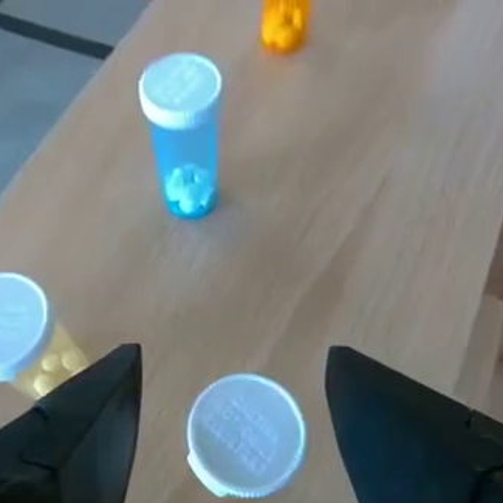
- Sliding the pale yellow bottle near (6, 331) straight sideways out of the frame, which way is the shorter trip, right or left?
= left
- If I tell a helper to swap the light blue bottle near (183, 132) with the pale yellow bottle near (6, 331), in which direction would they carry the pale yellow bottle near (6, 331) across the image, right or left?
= right
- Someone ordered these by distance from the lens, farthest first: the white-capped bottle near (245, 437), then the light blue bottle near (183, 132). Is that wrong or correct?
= wrong
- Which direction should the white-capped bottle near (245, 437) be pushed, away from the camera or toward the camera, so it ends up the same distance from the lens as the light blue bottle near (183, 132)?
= away from the camera
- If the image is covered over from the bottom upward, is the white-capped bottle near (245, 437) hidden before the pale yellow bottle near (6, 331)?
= yes
